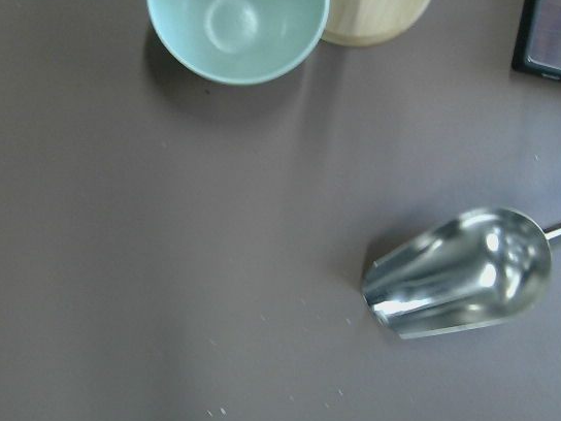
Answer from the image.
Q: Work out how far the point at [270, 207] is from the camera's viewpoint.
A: Roughly 0.411 m
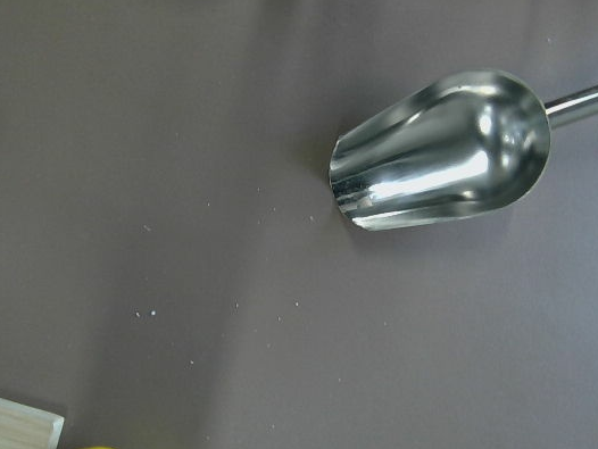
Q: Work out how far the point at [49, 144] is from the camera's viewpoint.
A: Roughly 0.385 m
